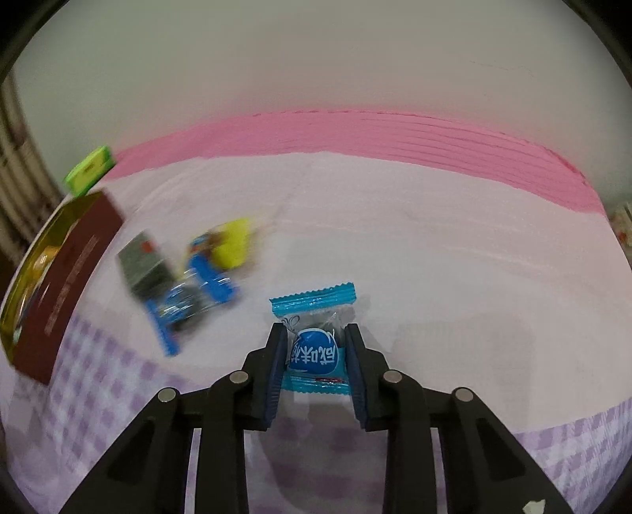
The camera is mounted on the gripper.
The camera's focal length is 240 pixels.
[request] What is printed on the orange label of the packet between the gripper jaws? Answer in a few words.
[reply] The label is blue, with white characters.
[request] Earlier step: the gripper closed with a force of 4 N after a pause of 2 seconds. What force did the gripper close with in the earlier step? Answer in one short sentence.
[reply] The gripper closed with a force of 4 N.
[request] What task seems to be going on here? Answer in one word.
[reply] Grasping
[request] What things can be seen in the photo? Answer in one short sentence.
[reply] There is a small packet with blue ends between black gripper jaws, a few other small wrapped items, a brown box with a gold inside, a small green item and a cloth-covered table.
[request] Please tell me the depth of the point at (218, 290) as seen from the camera. [mm]
[reply] ~135 millimetres.
